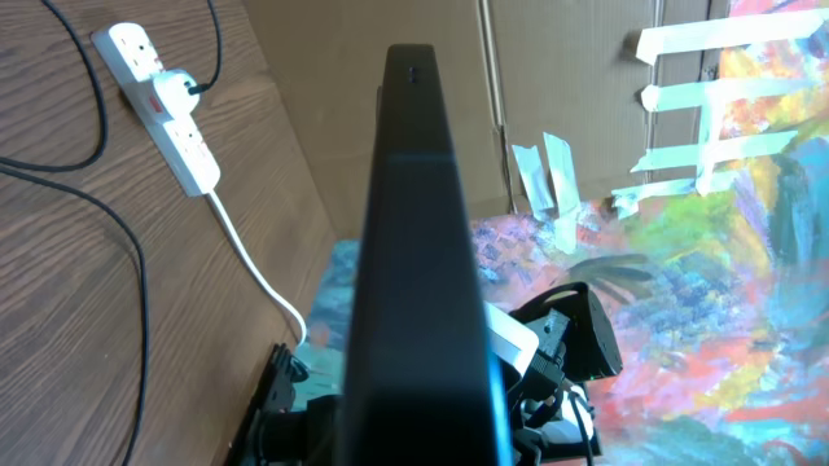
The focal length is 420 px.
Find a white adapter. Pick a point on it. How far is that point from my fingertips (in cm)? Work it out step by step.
Where the fingertips would meet: pixel (411, 382), depth ≈ 9.5 cm
White adapter: pixel (153, 86), depth ≈ 45.4 cm
Ahead = object depth − fingertip depth = 45.4 − 9.5 = 35.9 cm
Right of the fingertips ≈ -28.5 cm
Down from the fingertips ≈ -19.5 cm
Distance = √(ahead² + right² + down²) = √(35.9² + (-28.5)² + (-19.5)²) = 49.8 cm
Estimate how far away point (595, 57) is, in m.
0.809
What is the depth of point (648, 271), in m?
1.099
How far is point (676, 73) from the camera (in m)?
0.821
